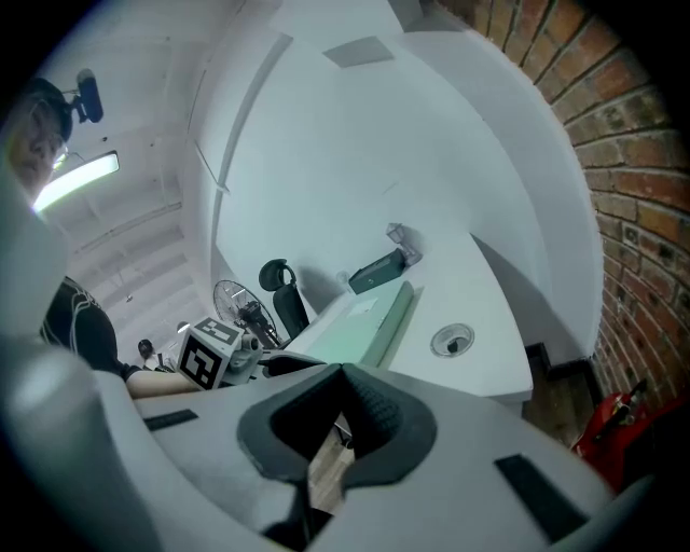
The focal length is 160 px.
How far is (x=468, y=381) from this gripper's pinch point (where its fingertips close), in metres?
0.161

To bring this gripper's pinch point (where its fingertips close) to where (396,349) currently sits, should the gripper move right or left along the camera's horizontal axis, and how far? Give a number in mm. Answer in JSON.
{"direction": "right", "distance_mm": 97}

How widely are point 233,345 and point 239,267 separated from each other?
1.849 metres

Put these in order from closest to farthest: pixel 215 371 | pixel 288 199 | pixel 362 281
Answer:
pixel 215 371, pixel 362 281, pixel 288 199

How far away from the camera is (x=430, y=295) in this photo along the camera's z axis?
347mm

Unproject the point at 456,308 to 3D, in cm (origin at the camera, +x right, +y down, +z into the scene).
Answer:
(19.8, 5.2, 25.3)

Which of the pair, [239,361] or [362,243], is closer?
[239,361]

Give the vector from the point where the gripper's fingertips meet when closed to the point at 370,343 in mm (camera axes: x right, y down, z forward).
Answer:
(50, 55, 155)

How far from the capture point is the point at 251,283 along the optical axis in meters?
1.654

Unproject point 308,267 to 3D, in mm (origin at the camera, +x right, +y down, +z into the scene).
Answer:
(-236, -76, 1044)

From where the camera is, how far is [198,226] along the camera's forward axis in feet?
5.796

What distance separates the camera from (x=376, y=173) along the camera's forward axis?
577 mm

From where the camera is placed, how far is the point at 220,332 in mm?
171

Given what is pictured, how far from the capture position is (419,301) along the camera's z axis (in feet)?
1.177

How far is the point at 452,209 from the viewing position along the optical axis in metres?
0.502

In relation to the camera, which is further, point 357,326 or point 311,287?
point 311,287

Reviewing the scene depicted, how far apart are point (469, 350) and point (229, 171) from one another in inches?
67.36

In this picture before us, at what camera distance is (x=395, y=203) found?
603 mm

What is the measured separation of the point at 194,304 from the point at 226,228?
4362 mm

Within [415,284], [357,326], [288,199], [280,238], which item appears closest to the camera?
[357,326]

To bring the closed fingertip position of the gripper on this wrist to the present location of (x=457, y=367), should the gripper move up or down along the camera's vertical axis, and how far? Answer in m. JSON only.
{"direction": "down", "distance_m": 0.056}

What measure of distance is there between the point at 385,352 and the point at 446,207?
1.804 ft

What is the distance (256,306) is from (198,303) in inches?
178.58

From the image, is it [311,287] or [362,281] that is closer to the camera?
[362,281]

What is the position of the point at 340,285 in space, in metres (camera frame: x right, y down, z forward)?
(-0.030, 0.034, 0.975)

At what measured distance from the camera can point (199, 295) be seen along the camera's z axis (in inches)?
153.81

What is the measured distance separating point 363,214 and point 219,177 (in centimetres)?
132.1
